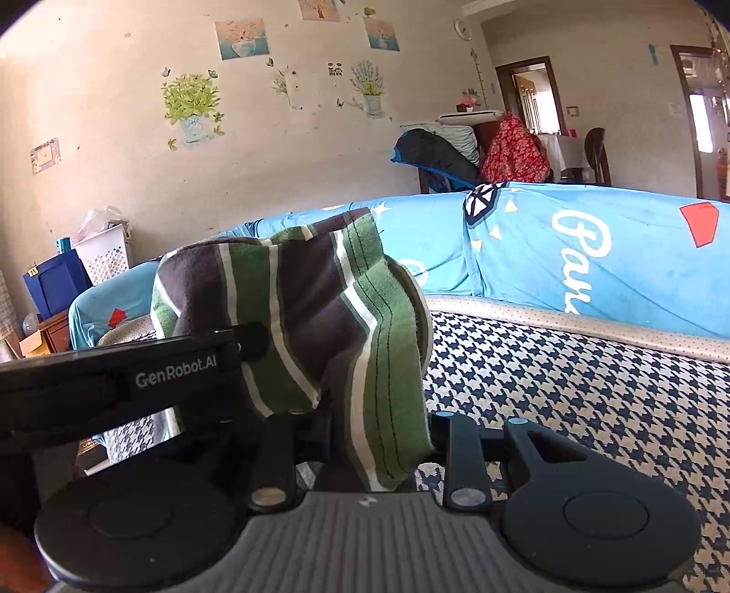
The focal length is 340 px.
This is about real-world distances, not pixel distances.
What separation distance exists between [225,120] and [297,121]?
445 millimetres

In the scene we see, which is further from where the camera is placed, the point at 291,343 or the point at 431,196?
the point at 431,196

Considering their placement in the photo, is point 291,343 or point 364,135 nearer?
point 291,343

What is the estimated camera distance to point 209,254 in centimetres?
16.8

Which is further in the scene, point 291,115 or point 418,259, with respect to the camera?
point 291,115

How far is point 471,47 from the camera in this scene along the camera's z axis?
2.549 metres

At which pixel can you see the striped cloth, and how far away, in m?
[297, 319], 0.169 m

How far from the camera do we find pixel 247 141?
5.310ft

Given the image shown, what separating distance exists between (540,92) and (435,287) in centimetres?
463.6

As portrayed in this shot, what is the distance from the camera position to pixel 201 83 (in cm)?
136.3

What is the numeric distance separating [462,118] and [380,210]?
1550 millimetres

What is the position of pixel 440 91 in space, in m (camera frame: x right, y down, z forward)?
(0.621, -1.924, 2.394)

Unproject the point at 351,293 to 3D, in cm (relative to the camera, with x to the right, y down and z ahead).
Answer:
(-0.7, -1.1, 16.2)

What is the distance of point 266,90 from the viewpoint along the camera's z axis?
1597 mm

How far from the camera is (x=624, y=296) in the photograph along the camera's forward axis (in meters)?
0.336

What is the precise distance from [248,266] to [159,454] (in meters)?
0.126

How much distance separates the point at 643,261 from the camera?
311 millimetres

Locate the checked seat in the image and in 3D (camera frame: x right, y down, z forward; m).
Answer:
(593,388), at (0.222, 0.071, 0.275)

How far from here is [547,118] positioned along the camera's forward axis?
138.43 inches
